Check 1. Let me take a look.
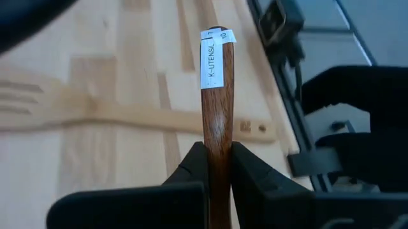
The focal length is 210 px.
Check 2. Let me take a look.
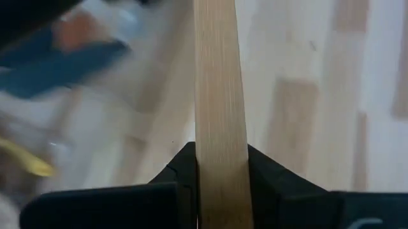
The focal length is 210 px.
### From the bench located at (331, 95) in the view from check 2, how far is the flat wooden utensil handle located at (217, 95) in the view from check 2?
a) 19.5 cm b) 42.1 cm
a

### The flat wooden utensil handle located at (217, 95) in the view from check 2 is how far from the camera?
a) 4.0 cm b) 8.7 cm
b

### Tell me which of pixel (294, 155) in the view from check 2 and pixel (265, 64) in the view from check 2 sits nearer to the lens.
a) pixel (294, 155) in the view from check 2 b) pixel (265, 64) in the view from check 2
a

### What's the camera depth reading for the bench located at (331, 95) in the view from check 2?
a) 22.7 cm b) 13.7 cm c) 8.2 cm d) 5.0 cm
a

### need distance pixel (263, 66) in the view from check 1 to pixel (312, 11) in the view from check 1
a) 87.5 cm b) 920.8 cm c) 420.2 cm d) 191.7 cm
d

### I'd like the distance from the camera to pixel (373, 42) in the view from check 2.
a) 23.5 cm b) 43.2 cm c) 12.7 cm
a

